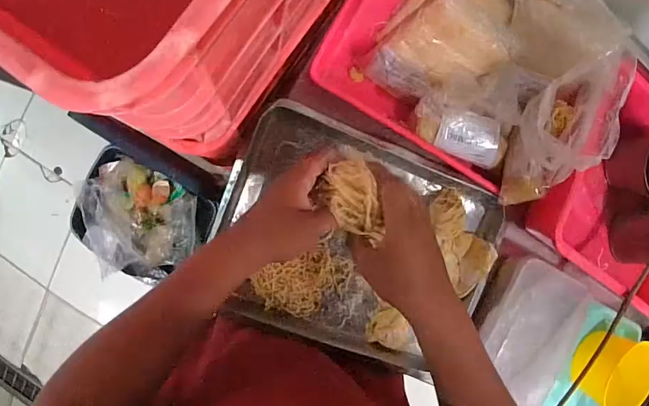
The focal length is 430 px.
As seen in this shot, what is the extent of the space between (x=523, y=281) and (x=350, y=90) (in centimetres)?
36.1

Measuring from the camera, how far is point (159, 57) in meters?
0.18

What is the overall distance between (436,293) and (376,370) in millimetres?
223

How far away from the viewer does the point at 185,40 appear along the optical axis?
184mm

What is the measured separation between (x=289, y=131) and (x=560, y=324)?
1.630 ft

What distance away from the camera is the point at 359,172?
41.1 centimetres

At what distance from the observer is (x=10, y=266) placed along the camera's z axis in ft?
4.25

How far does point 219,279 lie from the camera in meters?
0.40

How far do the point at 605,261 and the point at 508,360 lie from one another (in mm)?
277

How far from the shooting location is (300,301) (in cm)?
57.6

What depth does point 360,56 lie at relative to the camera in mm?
603

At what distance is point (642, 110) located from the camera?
1.840ft

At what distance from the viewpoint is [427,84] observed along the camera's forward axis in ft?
1.78

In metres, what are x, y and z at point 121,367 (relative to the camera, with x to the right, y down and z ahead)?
(-0.180, 0.148, 0.337)

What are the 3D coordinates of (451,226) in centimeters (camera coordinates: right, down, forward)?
(17.1, 3.1, 56.8)

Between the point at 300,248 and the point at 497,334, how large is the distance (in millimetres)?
340

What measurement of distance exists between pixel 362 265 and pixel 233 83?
0.701ft

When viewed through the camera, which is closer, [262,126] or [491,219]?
[262,126]

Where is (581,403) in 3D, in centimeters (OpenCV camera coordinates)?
(51.6, 39.7, 68.4)
